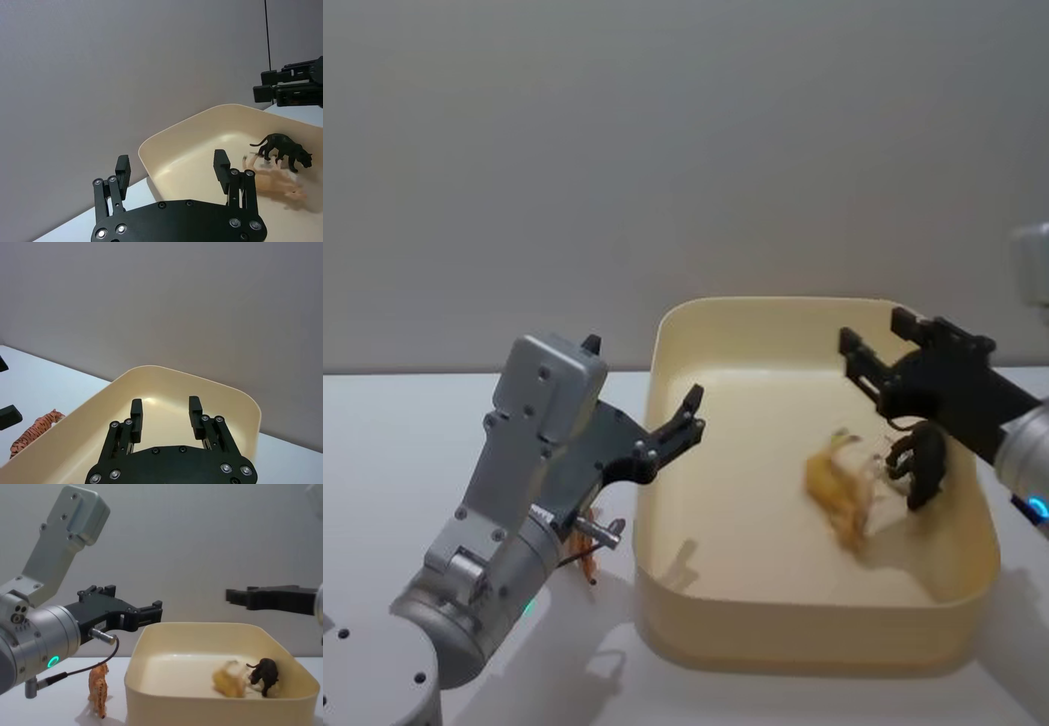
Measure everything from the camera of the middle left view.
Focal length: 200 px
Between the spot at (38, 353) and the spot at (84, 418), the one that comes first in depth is the spot at (84, 418).
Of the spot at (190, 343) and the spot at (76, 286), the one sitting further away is the spot at (76, 286).
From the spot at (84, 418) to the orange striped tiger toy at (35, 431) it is 7.5 centimetres.
